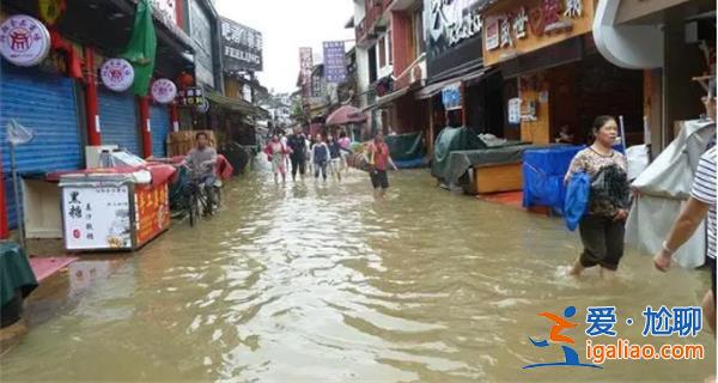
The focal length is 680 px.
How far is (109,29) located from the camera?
14.5 meters

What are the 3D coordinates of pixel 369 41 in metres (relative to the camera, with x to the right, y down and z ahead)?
(0.58, -8.63, 38.88)

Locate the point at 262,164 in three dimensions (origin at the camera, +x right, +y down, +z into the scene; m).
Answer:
(-5.10, -1.43, 35.81)

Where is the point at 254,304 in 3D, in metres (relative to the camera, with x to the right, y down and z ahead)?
(-0.97, 1.05, 6.27)

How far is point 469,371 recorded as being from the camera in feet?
14.4

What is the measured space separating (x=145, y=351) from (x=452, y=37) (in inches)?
691

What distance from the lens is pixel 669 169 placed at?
683 cm

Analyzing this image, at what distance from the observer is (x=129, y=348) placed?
507 centimetres

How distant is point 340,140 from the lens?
2869cm

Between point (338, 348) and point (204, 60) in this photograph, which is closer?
point (338, 348)

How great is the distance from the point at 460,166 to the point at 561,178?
12.7 feet

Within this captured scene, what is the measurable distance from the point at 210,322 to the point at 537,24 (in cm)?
995

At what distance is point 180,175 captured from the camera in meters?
12.9

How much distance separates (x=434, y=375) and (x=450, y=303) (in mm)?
1729

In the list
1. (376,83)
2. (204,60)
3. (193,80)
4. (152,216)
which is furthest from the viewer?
(376,83)

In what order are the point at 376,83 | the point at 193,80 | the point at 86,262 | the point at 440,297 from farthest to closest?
the point at 376,83
the point at 193,80
the point at 86,262
the point at 440,297

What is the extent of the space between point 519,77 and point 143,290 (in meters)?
11.2

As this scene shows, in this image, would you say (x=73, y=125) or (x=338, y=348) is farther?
(x=73, y=125)

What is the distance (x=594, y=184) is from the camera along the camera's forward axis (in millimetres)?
6164

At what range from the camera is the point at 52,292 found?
7.05 m

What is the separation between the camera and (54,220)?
10.4 m

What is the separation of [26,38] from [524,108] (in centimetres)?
1076
